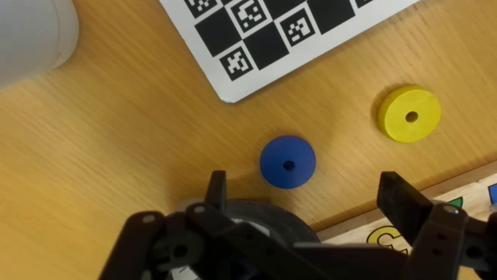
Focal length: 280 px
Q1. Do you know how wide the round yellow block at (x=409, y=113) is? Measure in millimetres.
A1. 36 millimetres.

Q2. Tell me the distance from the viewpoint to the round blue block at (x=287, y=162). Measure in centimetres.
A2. 19.7 centimetres.

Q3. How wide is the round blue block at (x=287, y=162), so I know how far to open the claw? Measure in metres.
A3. 0.038 metres.

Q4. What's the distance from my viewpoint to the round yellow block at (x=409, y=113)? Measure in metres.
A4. 0.183 metres.

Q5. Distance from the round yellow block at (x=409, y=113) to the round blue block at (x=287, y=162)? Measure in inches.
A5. 3.3 inches.

